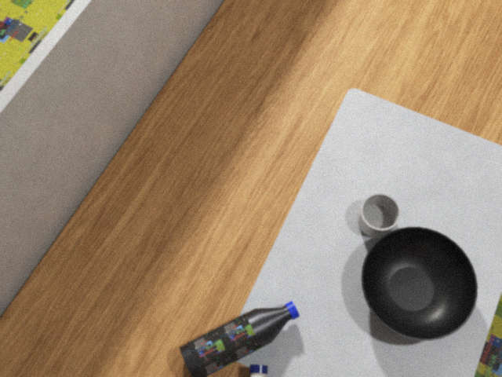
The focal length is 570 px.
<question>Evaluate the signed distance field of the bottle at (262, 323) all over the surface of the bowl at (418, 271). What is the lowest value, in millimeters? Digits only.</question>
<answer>112</answer>
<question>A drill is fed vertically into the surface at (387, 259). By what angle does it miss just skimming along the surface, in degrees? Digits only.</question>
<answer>55</answer>
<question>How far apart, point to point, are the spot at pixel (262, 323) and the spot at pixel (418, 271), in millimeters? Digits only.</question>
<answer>301</answer>
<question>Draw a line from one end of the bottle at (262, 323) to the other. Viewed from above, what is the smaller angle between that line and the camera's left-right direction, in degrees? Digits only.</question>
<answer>27</answer>
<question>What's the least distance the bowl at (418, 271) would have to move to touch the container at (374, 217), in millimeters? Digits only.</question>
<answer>9</answer>
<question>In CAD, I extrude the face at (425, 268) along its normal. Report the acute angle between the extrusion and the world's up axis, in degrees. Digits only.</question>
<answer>10</answer>
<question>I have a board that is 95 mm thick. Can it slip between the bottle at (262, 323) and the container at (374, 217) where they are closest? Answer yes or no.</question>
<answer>yes</answer>
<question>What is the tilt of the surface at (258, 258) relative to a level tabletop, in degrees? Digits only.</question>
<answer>0</answer>
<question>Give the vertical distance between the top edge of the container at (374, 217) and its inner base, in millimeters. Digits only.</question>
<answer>47</answer>
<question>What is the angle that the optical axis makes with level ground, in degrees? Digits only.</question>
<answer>68</answer>
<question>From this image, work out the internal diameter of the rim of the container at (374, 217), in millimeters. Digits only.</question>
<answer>64</answer>
